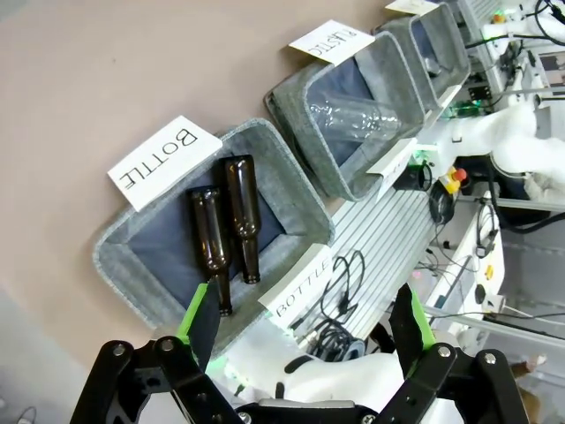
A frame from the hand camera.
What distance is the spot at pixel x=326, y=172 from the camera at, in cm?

approx. 48.8 centimeters

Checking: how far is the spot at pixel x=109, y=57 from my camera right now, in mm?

approx. 336 millimeters

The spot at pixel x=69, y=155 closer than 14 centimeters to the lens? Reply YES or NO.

NO

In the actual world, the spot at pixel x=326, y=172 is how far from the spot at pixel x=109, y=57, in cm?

approx. 36.2 centimeters

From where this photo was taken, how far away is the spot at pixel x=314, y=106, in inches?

approx. 19.5 inches

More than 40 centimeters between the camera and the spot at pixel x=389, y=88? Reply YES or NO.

YES

